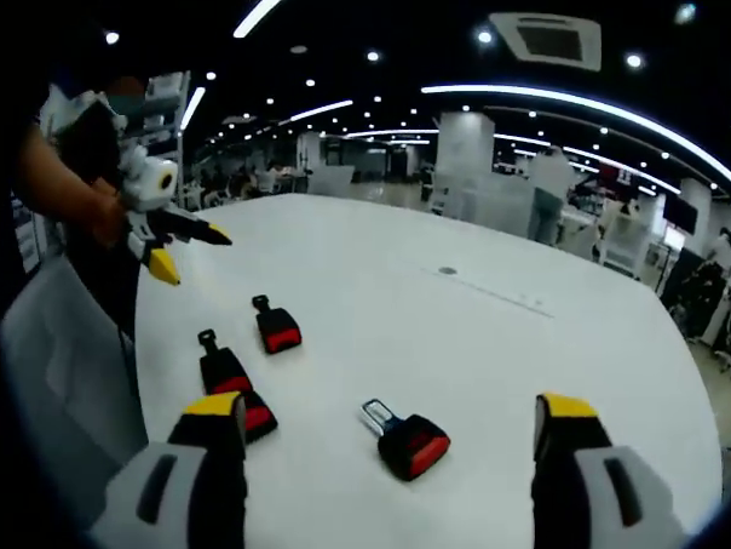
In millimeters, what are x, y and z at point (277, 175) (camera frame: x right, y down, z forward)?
(-1811, -2040, 4760)

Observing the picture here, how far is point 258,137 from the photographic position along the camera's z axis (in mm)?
5140

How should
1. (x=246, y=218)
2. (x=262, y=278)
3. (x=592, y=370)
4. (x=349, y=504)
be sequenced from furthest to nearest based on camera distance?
1. (x=246, y=218)
2. (x=262, y=278)
3. (x=592, y=370)
4. (x=349, y=504)

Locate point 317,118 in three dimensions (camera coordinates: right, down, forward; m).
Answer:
(-1.212, -3.822, 5.349)

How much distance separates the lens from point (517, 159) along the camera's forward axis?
472.2 cm

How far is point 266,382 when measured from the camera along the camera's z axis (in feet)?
0.833

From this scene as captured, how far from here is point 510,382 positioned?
0.251m

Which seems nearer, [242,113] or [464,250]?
[464,250]

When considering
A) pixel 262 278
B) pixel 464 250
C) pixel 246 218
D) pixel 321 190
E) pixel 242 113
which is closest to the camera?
pixel 262 278

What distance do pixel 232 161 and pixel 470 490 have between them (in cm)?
652.6

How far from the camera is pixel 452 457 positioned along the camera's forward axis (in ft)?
0.568

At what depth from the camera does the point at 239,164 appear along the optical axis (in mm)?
5154

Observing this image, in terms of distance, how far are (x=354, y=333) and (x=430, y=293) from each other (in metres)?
0.181

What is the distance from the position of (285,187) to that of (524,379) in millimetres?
5368

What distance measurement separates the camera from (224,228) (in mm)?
913

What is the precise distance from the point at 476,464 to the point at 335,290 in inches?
14.12

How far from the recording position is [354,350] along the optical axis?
312 millimetres

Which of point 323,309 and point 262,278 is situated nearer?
point 323,309

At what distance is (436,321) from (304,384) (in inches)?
8.56

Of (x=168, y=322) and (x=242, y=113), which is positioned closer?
(x=168, y=322)

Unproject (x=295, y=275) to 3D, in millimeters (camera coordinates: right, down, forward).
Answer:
(-143, 2, 512)

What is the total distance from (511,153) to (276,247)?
6.119 m

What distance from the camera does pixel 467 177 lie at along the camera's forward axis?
1.189 meters
